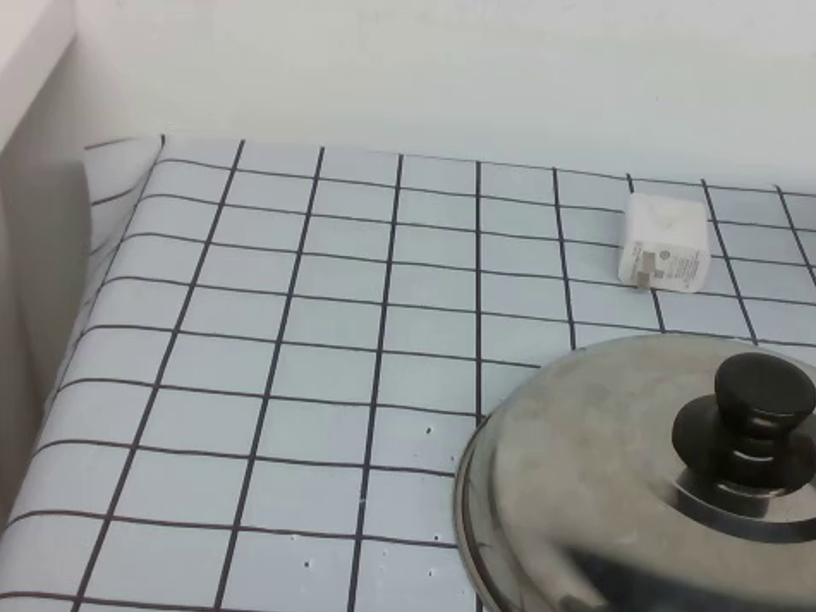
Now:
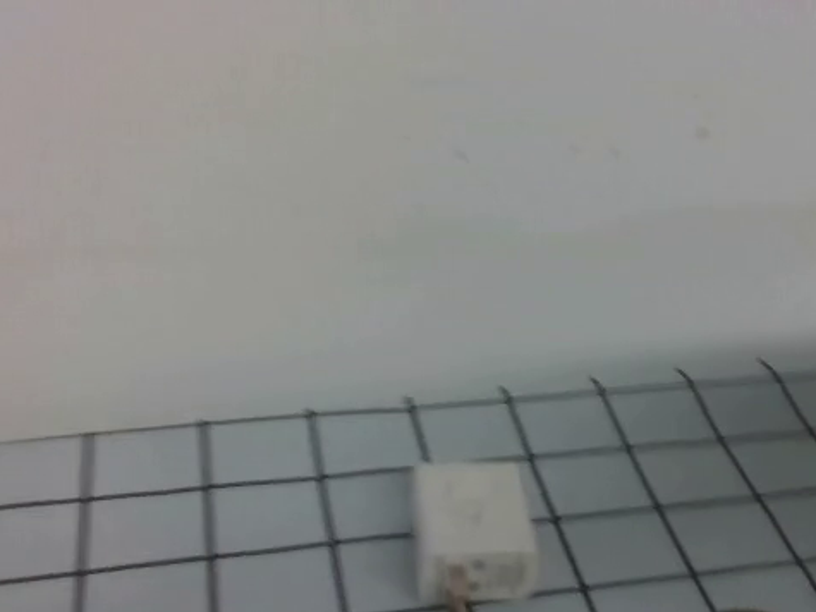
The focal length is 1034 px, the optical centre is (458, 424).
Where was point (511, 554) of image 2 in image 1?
[691, 249]
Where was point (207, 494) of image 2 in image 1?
[478, 199]
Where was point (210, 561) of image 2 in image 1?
[477, 233]
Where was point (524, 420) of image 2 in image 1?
[714, 199]
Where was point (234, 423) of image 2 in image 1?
[500, 165]
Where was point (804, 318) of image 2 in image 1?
out of view
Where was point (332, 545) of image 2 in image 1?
[561, 241]
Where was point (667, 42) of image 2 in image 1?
out of view
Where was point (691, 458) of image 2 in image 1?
out of view
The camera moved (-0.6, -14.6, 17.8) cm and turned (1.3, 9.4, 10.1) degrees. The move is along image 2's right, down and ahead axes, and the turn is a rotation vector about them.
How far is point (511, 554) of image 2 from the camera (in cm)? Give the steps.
Match in image 1: (691, 249)
Lens distortion: small
Corrected for the turn = (691, 249) rotated by (-1.3, -9.4, -10.1) degrees = (487, 254)
Parallax in y = 254 − 554 = -300 px
Pixels from centre = 254 − 424 = -170 px
Depth = (focal length × move down − pixels from centre × move ahead) / parallax = (1034 × (-14.6) − (-170) × 17.8) / (-300) = (-15096.4 − (-3026)) / (-300) = -12070.4 / (-300) = 40.2 cm
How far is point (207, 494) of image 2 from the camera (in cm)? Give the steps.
Match in image 1: (478, 199)
Lens distortion: small
Corrected for the turn = (478, 199) rotated by (-1.3, -9.4, -10.1) degrees = (270, 236)
Parallax in y = 236 − 494 = -258 px
Pixels from centre = 236 − 424 = -188 px
Depth = (focal length × move down − pixels from centre × move ahead) / parallax = (1034 × (-14.6) − (-188) × 17.8) / (-258) = (-15096.4 − (-3346.4)) / (-258) = -11750 / (-258) = 45.5 cm
